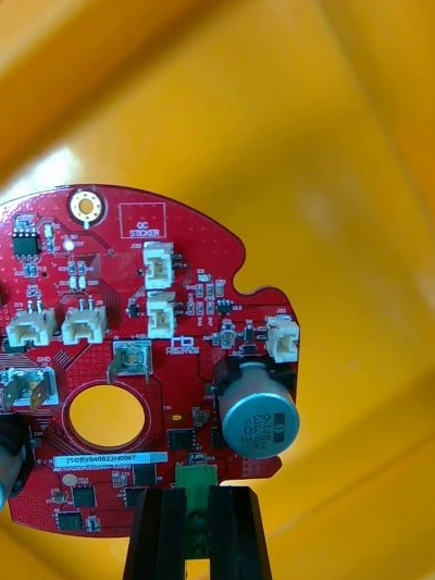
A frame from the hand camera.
Question: Quick one: depth of the circuit board at (x=137, y=365)?
Answer: 0.102 m, roughly.

Question: Identify the one closer to the camera: the surface at (x=115, y=477) or the surface at (x=108, y=570).
Answer: The surface at (x=115, y=477) is nearer.

Question: Is the separation between the surface at (x=215, y=348) and the camera under 0.2 m?
Answer: yes

Question: Would you say the surface at (x=259, y=199) sits under 0.12 m away from the camera?
Answer: no

Question: What is the depth value of the surface at (x=346, y=490)?
Answer: Estimated at 0.265 m.

Question: What is the depth value of the surface at (x=273, y=243)?
Answer: Roughly 0.212 m from the viewpoint.

